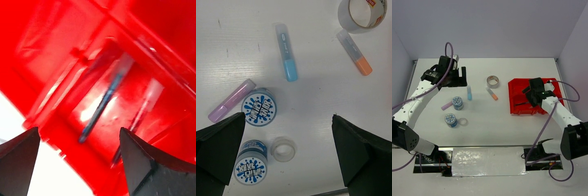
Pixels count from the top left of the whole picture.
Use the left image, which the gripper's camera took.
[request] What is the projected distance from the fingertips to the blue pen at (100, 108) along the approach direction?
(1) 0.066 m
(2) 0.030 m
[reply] (1)
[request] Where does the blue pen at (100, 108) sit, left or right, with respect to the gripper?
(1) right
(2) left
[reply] (1)
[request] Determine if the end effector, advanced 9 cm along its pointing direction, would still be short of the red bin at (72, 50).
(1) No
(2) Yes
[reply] (1)
